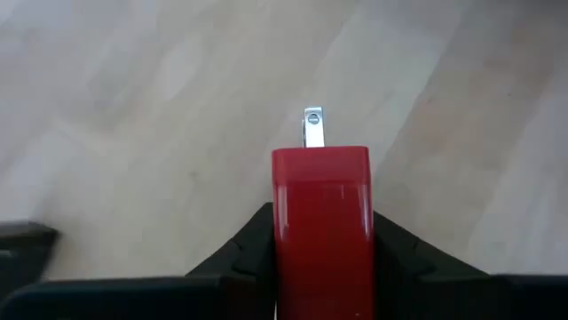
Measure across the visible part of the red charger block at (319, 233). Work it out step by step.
Real span ≈ 2.7 cm
Edge pixels: (274, 235), (374, 232)
Span in pixels = √((374 - 274)² + (235 - 232)²) = 100 px
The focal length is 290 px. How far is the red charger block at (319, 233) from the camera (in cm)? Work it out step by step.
Distance from the camera = focal length · real span / span in pixels = 290 · 2.7 / 100 = 7.8 cm
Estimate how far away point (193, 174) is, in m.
0.128
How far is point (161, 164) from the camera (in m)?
0.129
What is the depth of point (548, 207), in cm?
12.4
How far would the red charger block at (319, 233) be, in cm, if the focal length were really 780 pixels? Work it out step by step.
Distance from the camera = focal length · real span / span in pixels = 780 · 2.7 / 100 = 21.1 cm
